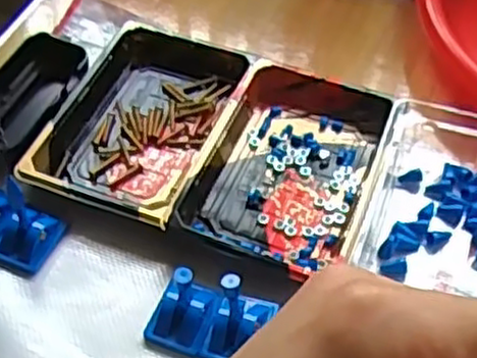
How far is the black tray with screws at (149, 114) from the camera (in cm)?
51.2
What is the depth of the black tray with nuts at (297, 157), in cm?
48.2
